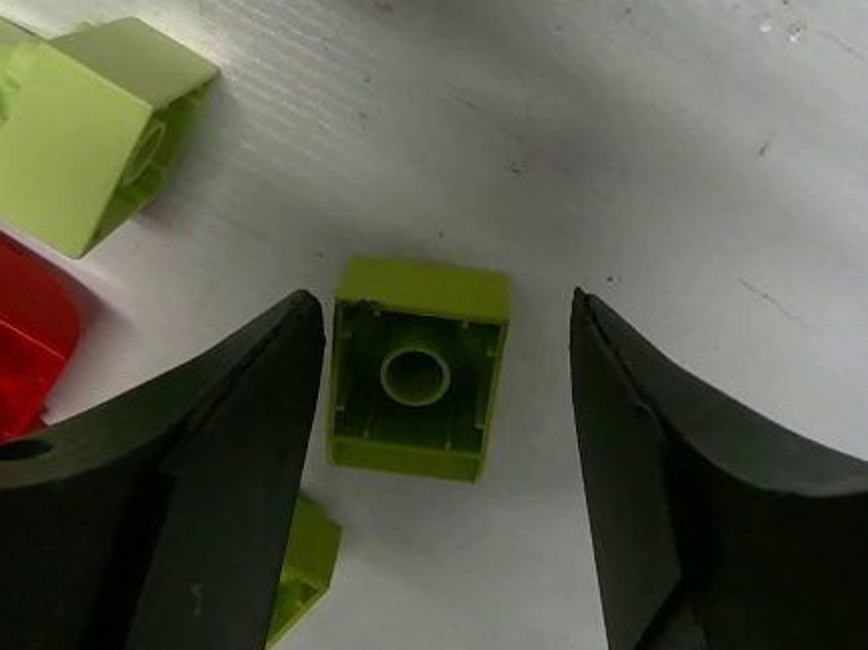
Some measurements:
- From the wrist camera view, how far is the lime green lego seen at (419, 367) from the fingertips?
- ~1.2 cm
